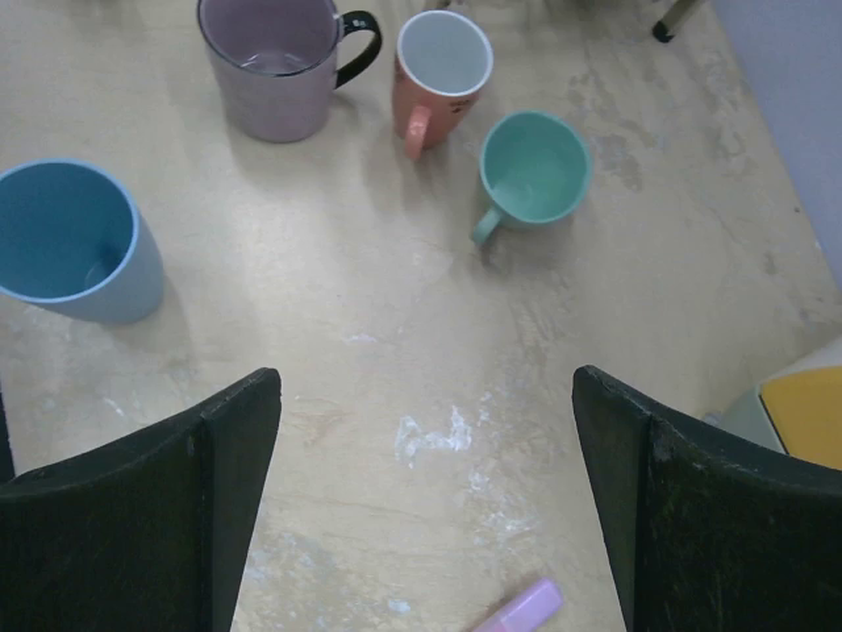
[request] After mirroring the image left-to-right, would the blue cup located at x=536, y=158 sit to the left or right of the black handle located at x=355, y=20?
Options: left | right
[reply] left
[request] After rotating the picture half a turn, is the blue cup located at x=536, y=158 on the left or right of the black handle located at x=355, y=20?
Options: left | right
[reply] left
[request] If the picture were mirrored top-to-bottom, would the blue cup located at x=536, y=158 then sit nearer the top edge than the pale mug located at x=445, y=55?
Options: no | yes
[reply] yes
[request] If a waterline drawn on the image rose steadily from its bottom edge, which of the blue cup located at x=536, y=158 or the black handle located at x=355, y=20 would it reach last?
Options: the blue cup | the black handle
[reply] the black handle
